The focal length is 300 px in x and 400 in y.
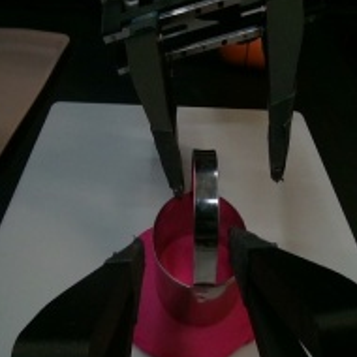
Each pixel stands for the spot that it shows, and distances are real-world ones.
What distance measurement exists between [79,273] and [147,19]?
0.429 ft

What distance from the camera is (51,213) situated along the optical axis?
0.23 m

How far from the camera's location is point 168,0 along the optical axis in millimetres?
173

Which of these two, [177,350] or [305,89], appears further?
[305,89]

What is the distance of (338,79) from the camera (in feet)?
1.24

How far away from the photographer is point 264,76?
1.234ft

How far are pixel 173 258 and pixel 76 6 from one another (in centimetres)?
41.6

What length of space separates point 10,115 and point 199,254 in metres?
0.26

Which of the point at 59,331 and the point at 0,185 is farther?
the point at 0,185

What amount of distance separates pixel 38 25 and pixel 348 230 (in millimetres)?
456

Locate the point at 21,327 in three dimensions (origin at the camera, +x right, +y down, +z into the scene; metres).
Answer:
(-0.096, 0.069, 0.176)

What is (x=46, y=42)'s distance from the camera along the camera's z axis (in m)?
0.40

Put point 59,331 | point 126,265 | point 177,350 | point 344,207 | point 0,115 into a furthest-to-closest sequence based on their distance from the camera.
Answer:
point 0,115
point 344,207
point 177,350
point 126,265
point 59,331

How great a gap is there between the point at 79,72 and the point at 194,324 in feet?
0.93

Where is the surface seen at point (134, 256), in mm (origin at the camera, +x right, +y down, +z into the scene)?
(-18, 24, 121)

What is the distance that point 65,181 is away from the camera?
0.25 m

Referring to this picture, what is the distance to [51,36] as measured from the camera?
1.320 ft

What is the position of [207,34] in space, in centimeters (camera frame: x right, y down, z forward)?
(1.8, -6.7, 18.7)

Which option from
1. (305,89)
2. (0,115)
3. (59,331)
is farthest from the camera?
(305,89)

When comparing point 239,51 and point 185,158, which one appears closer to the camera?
point 185,158

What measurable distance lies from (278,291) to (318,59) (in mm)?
390

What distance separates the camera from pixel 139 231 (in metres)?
0.22

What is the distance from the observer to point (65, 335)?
0.235 ft
